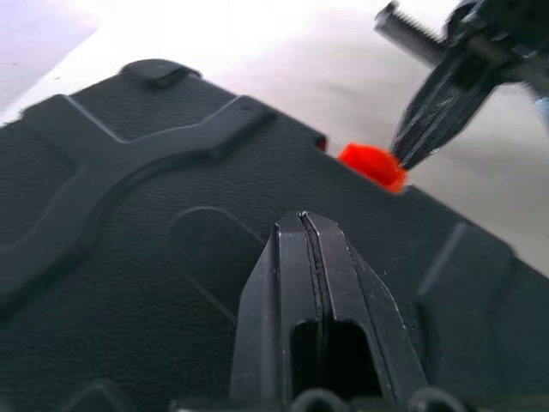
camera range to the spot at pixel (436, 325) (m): 0.089
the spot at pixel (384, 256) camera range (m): 0.098
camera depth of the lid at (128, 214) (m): 0.097
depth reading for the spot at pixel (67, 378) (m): 0.074
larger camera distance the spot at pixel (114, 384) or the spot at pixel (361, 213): spot at pixel (361, 213)
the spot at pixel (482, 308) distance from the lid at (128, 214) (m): 0.103
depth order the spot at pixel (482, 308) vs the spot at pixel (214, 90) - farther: spot at pixel (214, 90)
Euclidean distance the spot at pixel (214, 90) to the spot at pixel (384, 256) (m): 0.088
